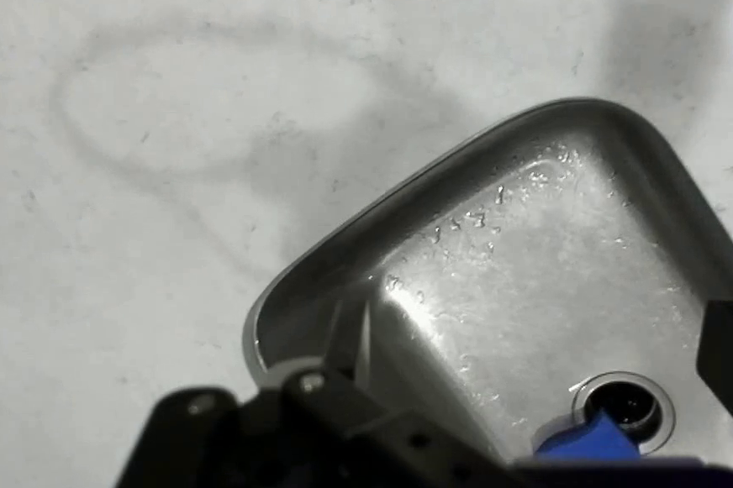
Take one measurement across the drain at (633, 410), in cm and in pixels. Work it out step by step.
Actual size ~ 11.7 cm
Edges: (582, 385), (671, 429)
Size in pixels = sqrt((671 - 582)**2 + (429 - 385)**2) = 99 px
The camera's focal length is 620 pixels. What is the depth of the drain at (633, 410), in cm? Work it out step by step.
Depth = focal length * actual size / size in pixels = 620 * 11.7 / 99 = 73.3 cm
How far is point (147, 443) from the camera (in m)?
0.097
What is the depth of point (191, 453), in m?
0.094
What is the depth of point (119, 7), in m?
0.511
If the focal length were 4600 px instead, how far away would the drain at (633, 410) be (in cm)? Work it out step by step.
Depth = focal length * actual size / size in pixels = 4600 * 11.7 / 99 = 543.6 cm
